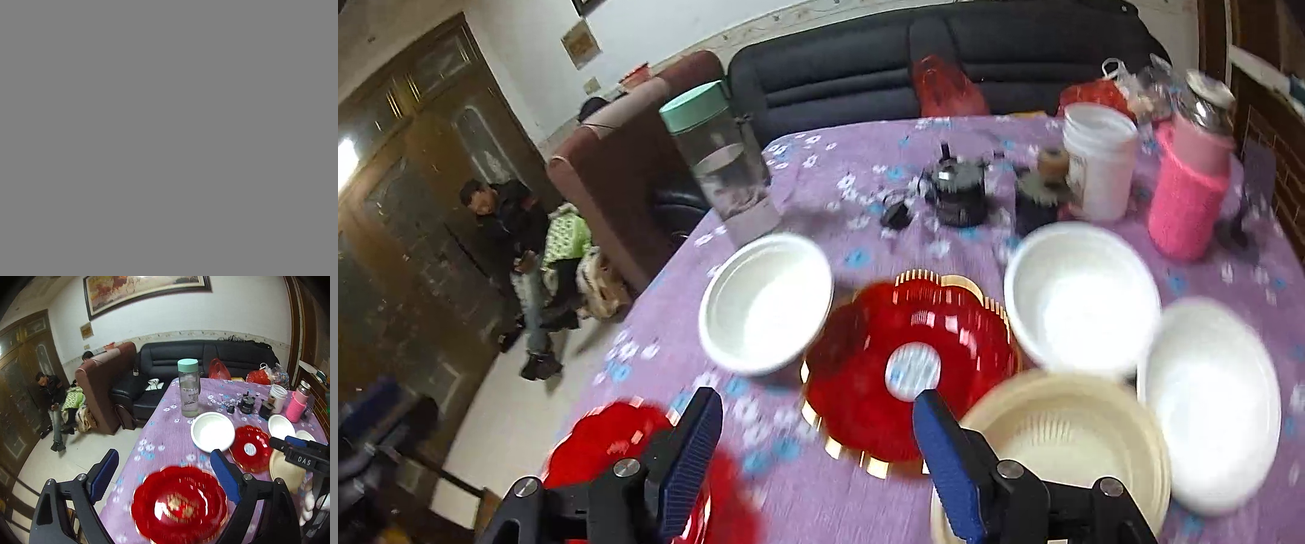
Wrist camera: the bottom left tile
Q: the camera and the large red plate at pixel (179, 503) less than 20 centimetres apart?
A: No.
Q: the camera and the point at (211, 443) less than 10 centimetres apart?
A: No.
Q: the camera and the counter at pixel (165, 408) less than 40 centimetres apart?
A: No.
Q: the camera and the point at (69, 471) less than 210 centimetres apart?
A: Yes.
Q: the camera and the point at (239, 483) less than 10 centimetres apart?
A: Yes.
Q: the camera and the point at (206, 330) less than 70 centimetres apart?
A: No.
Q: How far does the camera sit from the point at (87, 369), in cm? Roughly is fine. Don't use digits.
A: Ninety-five centimetres.
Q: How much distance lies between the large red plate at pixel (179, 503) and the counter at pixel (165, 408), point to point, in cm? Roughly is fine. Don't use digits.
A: Thirty-seven centimetres.
